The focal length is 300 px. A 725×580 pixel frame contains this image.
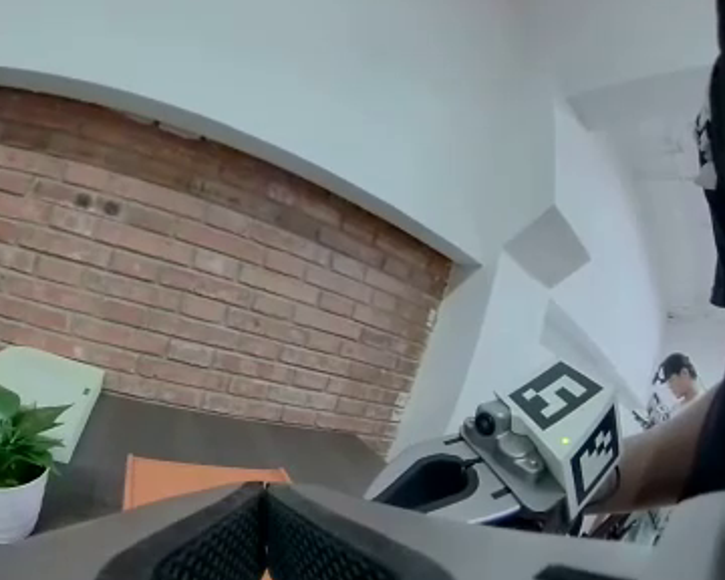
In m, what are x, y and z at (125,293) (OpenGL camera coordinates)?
(-0.545, 0.010, -0.573)

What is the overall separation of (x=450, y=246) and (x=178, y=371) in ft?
2.93

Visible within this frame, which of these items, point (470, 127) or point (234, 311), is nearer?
point (234, 311)

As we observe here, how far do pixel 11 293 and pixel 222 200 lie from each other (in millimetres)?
578

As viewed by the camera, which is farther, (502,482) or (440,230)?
(440,230)

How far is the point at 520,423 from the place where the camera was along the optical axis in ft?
0.68

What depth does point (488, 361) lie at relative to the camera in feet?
3.46

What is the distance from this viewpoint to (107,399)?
51.0 cm

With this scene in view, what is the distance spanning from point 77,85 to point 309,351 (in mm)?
892

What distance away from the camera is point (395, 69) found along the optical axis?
0.85 meters

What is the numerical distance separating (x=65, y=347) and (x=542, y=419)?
2.823 ft

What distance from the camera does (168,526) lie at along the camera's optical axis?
5.3 centimetres

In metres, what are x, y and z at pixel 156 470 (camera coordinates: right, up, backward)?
(-0.259, -0.237, -0.291)

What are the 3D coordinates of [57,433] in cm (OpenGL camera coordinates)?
(-43.5, -20.5, -26.5)

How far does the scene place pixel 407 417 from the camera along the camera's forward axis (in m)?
1.11

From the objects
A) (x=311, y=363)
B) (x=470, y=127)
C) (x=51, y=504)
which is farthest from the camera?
(x=470, y=127)

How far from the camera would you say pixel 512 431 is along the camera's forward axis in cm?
21.5

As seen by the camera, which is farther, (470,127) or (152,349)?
(470,127)

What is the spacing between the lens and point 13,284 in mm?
405

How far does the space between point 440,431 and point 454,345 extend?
297mm

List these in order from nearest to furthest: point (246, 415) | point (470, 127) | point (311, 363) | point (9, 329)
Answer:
point (9, 329)
point (246, 415)
point (311, 363)
point (470, 127)

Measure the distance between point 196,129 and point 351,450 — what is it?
943 millimetres

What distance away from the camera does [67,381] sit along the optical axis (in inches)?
15.48
